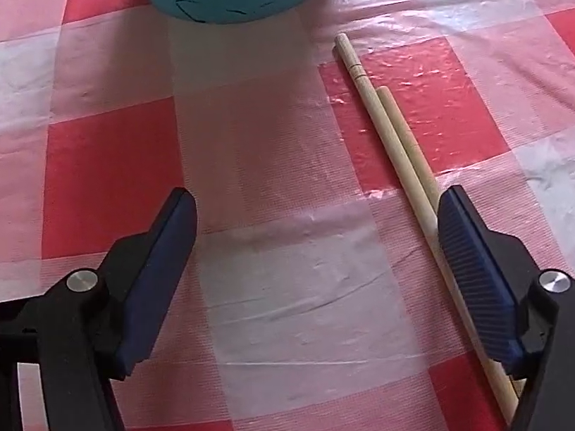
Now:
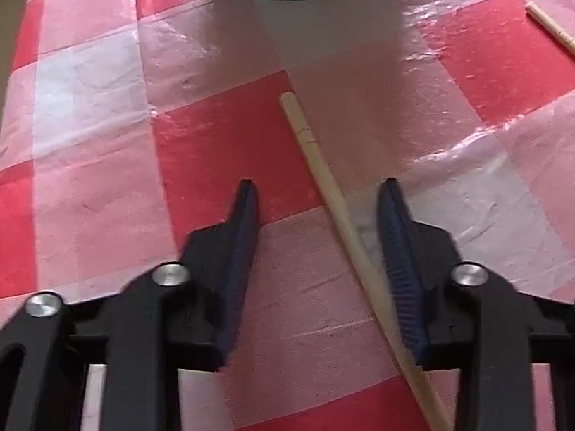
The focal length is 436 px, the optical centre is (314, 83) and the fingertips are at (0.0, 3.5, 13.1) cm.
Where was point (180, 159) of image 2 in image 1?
[62, 169]
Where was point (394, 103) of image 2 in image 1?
[268, 149]
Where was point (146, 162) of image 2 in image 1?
[36, 166]
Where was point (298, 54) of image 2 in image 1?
[190, 81]
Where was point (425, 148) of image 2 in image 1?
[288, 202]
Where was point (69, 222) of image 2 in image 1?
out of view
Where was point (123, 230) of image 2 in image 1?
[4, 226]
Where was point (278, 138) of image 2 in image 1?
[150, 166]
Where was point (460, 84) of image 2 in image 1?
[347, 138]
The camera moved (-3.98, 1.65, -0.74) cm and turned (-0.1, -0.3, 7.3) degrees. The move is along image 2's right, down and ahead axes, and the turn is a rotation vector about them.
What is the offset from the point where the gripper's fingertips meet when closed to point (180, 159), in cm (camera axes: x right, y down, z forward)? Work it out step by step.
Same point in image 1: (62, 169)
Lens distortion: too large to triangulate
Depth ≈ 14.6 cm
Right of the camera ≈ -4.7 cm
Down from the camera ≈ 2.7 cm
From the fingertips = (right, down, depth) - fingertips = (-4.7, 2.7, 14.6) - (0.0, 3.5, 13.1) = (-4.7, -0.8, 1.5) cm
Would the fingertips close on that exact spot? no
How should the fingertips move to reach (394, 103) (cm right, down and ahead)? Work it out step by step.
Same point in image 1: (268, 149)
Lens distortion: small
Without the rotation = (268, 149) rotated by (0.1, 0.3, -7.3) degrees = (279, 153)
Parallax in x = 279 - 394 = -115 px
Pixels from centre = 279 - 314 = -35 px
Depth = (focal length × move right - pixels from centre × move ahead) / parallax = (436 × (-3.98) - (-35) × (-0.74)) / (-115) = (-1735.28 - 25.9) / (-115) = -1761.18 / (-115) = 15.3 cm
Right of the camera = (x - centre x) × depth / focal length = (394 - 314) × 15.3 / 436 = 2.8 cm
Down from the camera = (y - centre y) × depth / focal length = (103 - 83) × 15.3 / 436 = 0.7 cm
From the fingertips = (right, down, depth) - fingertips = (2.8, 0.7, 15.3) - (0.0, 3.5, 13.1) = (2.8, -2.8, 2.2) cm
Would the fingertips close on that exact spot? no
